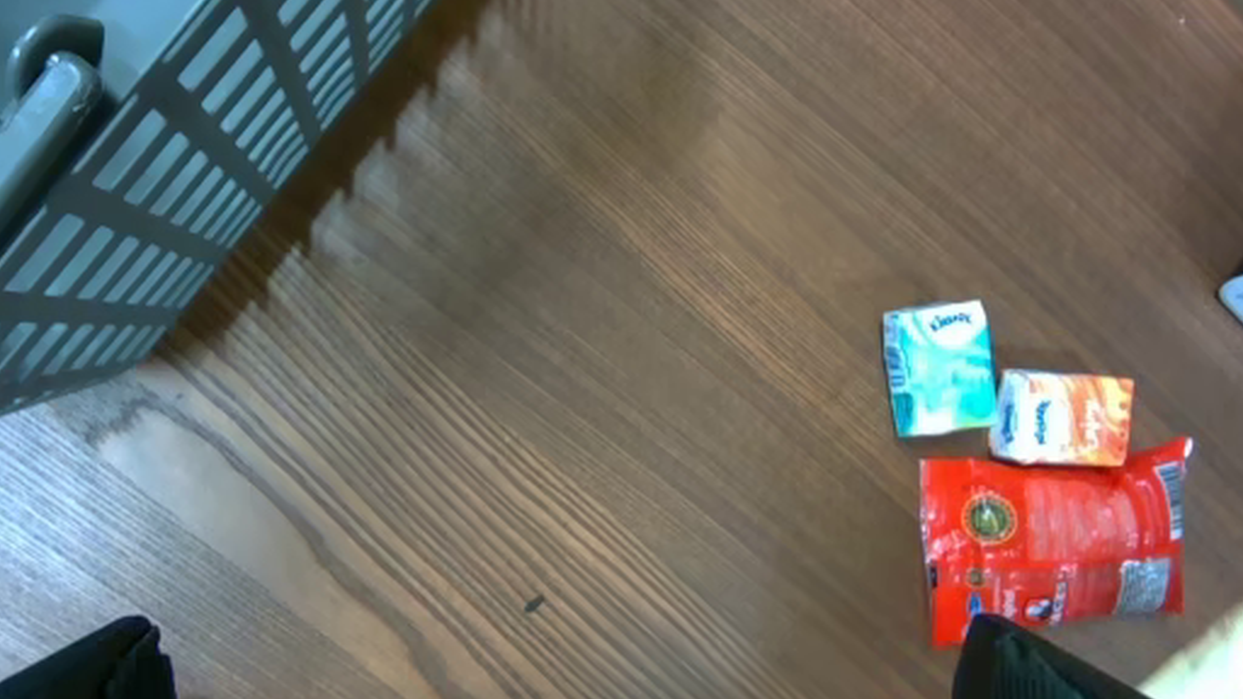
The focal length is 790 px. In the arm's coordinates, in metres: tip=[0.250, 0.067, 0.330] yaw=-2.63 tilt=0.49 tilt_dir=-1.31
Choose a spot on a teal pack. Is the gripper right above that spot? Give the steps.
Teal pack: at (938, 353)
Going straight down, the gripper lands at: (483, 450)
Error right in the image ≈ 0.251 m
Error up in the image ≈ 0.055 m
Image right, in the arm's axes = (cos(yaw), sin(yaw)) = (cos(-2.63), sin(-2.63)) = (-0.872, -0.490)
Image up, in the arm's axes = (-sin(yaw), cos(yaw)) = (0.490, -0.872)
Move = error right * image right + error up * image up = 0.251 * (-0.872, -0.490) + 0.055 * (0.490, -0.872) = (-0.192, -0.171) m
Goal = tip + move = (0.250, 0.067) + (-0.192, -0.171) = (0.058, -0.104) m
Distance to move = sqrt((-0.192)^2 + (-0.171)^2) = 0.257 m
Lined up (within 0.02 m)? 0.257 >= 0.02, so no
